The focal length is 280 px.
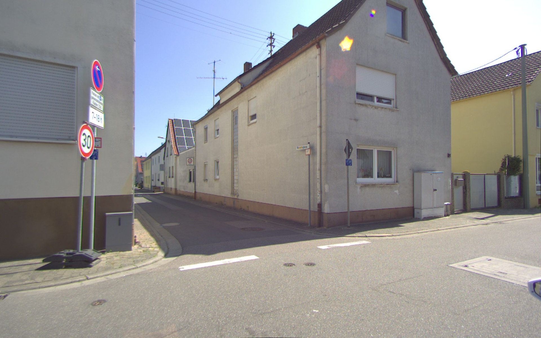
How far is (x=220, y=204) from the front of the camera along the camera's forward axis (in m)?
16.7

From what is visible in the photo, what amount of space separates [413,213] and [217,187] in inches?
455

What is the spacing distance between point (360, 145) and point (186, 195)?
20069 mm

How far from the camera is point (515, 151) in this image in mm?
15864

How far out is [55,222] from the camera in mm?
5449

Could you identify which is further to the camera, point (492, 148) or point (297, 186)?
point (492, 148)

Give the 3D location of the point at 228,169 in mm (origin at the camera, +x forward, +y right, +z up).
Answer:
(16189, -2582, 64)

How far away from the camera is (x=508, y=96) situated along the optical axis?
1611 cm

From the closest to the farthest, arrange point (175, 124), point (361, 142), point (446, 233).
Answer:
1. point (446, 233)
2. point (361, 142)
3. point (175, 124)

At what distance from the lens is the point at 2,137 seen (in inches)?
198

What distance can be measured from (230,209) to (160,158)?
104 feet

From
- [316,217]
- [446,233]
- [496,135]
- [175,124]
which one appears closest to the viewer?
[446,233]

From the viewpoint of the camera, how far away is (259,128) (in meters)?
12.8

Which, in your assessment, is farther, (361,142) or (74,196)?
(361,142)

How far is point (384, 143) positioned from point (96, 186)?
9.08m

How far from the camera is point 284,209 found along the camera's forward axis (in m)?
10.9

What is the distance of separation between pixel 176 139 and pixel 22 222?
28843 mm

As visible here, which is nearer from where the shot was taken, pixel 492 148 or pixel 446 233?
pixel 446 233

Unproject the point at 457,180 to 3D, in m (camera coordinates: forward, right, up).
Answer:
(12.58, 8.40, -0.43)

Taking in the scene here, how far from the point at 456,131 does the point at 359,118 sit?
42.8 feet

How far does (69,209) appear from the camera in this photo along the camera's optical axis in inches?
222

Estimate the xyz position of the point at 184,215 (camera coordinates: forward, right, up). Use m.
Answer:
(11.83, -3.77, -1.83)

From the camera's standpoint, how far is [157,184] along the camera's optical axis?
1651 inches
